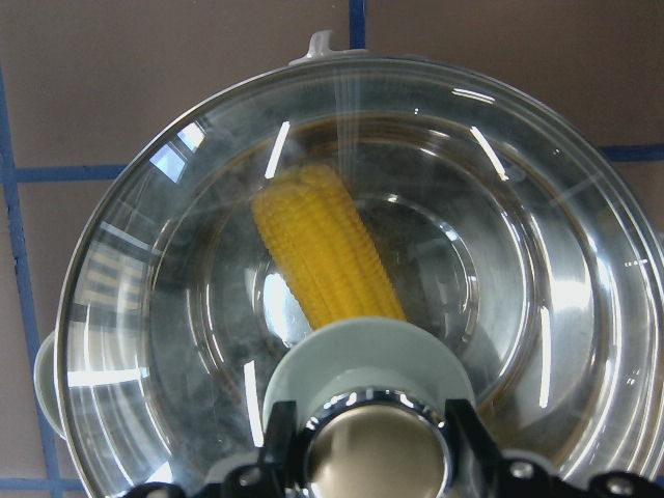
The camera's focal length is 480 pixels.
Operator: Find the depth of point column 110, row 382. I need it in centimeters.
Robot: 20.8 centimeters.
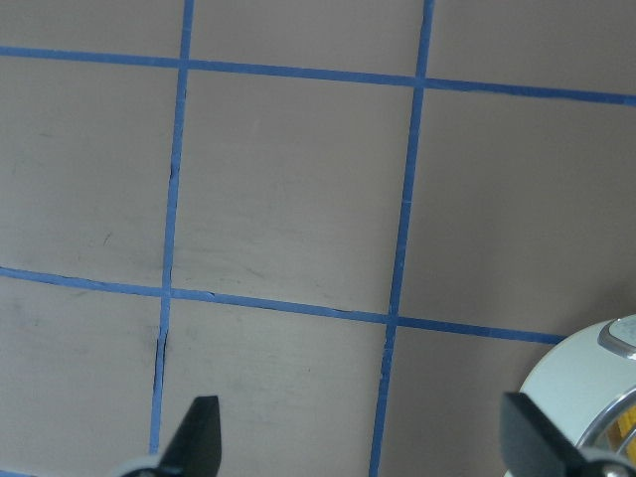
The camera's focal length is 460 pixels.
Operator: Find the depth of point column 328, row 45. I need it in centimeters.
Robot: 45.4 centimeters.
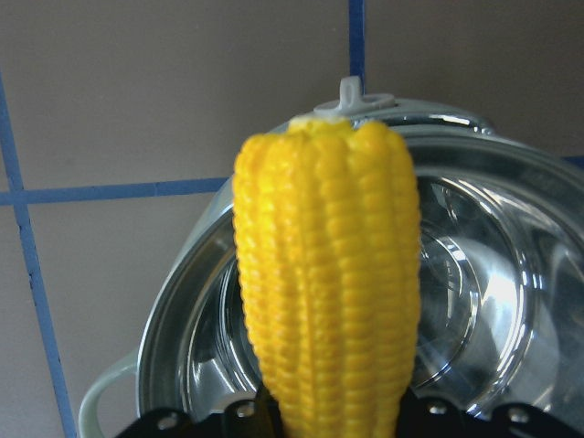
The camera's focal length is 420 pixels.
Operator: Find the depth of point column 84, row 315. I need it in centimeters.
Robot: 32.2 centimeters.
